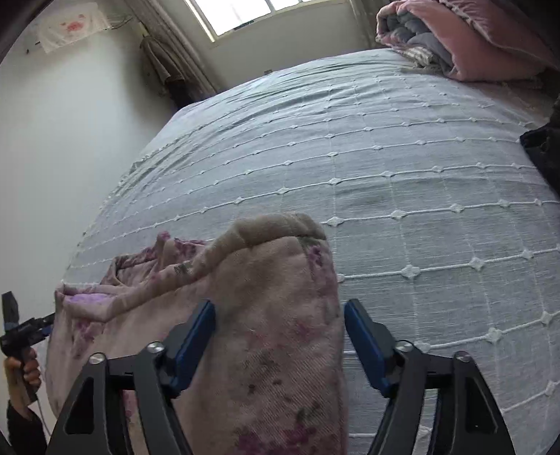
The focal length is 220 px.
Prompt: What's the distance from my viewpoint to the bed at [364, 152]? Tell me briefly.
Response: In camera coordinates, the bed at [364, 152] has a depth of 30.7 centimeters.

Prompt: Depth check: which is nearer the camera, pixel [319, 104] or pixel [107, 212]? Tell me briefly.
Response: Comparing how far pixel [319, 104] and pixel [107, 212] are from the camera, the nearer is pixel [319, 104].

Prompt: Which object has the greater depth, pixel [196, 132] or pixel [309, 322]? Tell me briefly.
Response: Between pixel [309, 322] and pixel [196, 132], the one that lies farther from the camera is pixel [196, 132].

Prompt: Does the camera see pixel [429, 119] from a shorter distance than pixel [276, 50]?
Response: Yes.

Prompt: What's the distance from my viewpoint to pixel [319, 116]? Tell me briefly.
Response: The camera sees pixel [319, 116] at a depth of 44.6 centimeters.

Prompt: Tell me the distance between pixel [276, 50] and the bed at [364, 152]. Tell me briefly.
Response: The direct distance between pixel [276, 50] and the bed at [364, 152] works out to 221.6 centimeters.

